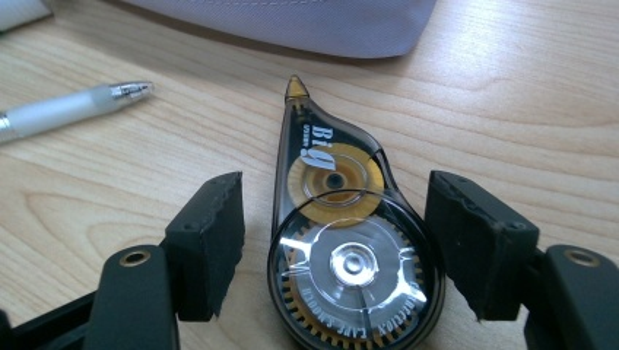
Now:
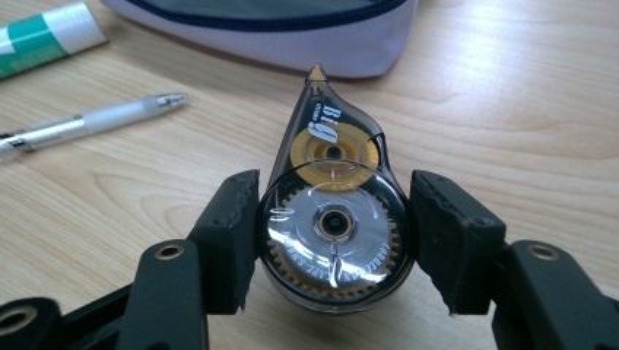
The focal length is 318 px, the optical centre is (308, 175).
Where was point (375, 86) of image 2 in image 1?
[395, 70]
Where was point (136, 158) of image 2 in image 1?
[83, 169]
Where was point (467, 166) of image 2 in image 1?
[522, 175]
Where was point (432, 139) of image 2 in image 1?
[473, 138]
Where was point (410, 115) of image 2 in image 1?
[442, 108]
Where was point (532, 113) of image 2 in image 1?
[596, 102]
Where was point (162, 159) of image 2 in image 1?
[119, 171]
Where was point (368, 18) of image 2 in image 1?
out of view
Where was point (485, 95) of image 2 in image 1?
[534, 80]
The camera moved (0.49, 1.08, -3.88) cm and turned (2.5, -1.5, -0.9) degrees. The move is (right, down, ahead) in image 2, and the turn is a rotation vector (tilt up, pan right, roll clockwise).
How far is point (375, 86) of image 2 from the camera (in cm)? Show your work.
Match in image 1: (395, 70)
Lens distortion: small
Corrected for the turn = (395, 70) rotated by (-2.5, 1.5, 0.9) degrees = (404, 86)
Parallax in x = 404 - 375 = 29 px
Pixels from centre = 404 - 308 = 96 px
Depth = (focal length × move right - pixels from centre × move ahead) / parallax = (318 × 0.49 - 96 × (-3.88)) / 29 = (155.82 - (-372.48)) / 29 = 528.3 / 29 = 18.2 cm
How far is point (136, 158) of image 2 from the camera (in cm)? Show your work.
Match in image 1: (83, 169)
Lens distortion: small
Corrected for the turn = (83, 169) rotated by (-2.5, 1.5, 0.9) degrees = (95, 179)
Parallax in x = 95 - 136 = -41 px
Pixels from centre = 95 - 308 = -213 px
Depth = (focal length × move right - pixels from centre × move ahead) / parallax = (318 × 0.49 - (-213) × (-3.88)) / (-41) = (155.82 - 826.44) / (-41) = -670.62 / (-41) = 16.4 cm
